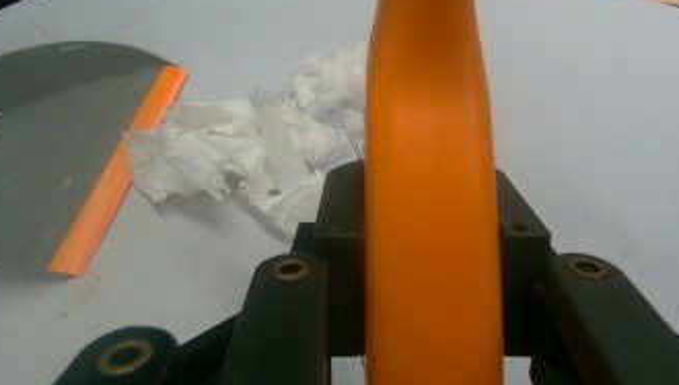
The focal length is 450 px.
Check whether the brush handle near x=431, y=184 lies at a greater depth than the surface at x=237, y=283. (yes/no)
no
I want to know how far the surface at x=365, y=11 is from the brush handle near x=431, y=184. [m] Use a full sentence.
A straight line from the surface at x=365, y=11 to the brush handle near x=431, y=184 would be 0.328 metres long.
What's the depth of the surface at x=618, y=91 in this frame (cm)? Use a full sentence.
The camera sees the surface at x=618, y=91 at a depth of 26.3 centimetres.
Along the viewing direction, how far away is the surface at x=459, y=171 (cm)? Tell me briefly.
The surface at x=459, y=171 is at a depth of 7.5 centimetres.
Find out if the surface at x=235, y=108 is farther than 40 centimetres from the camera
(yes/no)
no
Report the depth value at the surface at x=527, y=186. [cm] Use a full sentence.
The distance from the camera to the surface at x=527, y=186 is 23.5 centimetres.
